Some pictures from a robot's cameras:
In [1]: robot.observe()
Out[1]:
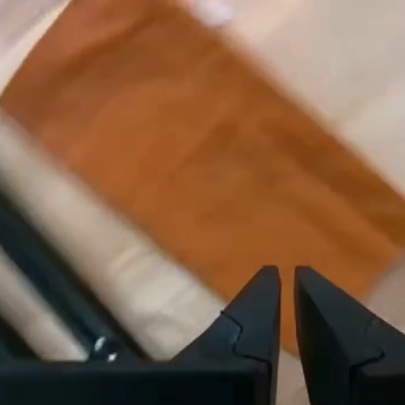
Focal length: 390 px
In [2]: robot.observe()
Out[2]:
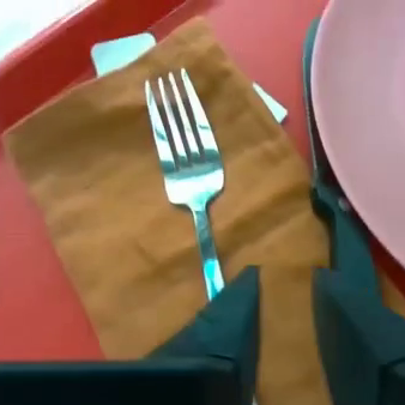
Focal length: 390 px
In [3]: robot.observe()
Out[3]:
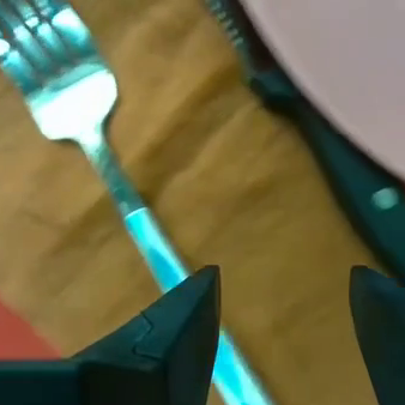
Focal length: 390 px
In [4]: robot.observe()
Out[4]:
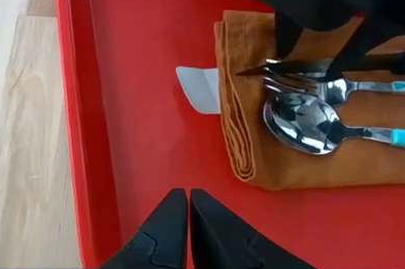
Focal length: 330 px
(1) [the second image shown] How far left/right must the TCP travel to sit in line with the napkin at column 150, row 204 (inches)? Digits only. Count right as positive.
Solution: -2.3
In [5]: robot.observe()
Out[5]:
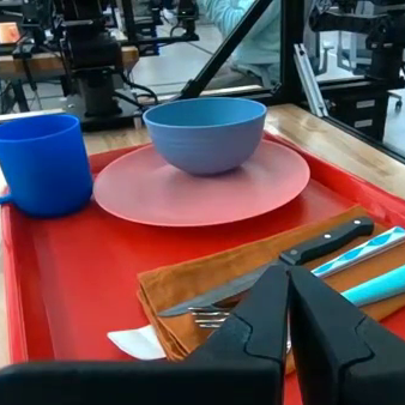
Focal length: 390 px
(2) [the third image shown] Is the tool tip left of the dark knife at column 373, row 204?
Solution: Yes
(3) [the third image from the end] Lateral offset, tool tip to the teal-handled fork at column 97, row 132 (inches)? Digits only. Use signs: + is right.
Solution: -2.3
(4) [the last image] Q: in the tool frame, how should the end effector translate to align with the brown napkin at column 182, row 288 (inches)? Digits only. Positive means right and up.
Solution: [-2.6, -3.7]
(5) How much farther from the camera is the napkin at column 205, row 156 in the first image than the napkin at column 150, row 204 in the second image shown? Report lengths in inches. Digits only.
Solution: 1.6
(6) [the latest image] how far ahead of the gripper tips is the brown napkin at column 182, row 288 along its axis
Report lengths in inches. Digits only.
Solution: 6.5
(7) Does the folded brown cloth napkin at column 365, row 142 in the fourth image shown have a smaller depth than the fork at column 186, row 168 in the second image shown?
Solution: No
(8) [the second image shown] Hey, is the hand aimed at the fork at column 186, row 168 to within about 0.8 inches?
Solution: No
